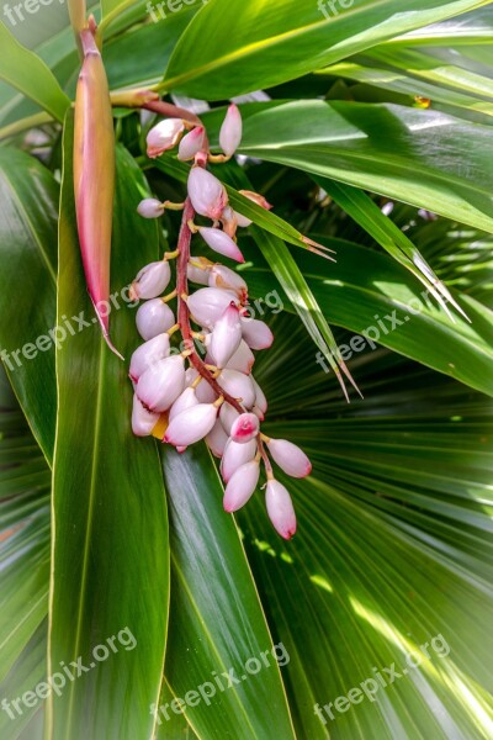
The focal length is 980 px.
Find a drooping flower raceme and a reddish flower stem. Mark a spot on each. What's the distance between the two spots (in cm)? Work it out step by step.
Drooping flower raceme: at (218, 334), depth ~ 53.2 cm
Reddish flower stem: at (184, 306), depth ~ 55.7 cm
Offset in the image plane ~ 2.6 cm
Depth offset = 55.7 - 53.2 = 2.5 cm
Total distance = sqrt(offset in the image plane**2 + depth offset**2) = sqrt(2.6**2 + 2.5**2) = 3.6 cm
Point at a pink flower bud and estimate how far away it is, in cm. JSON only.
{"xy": [226, 336], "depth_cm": 53.1}
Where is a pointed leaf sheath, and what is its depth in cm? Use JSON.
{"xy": [94, 174], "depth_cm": 55.8}
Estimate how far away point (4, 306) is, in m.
0.583
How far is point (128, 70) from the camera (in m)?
0.747
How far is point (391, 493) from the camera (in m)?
0.685
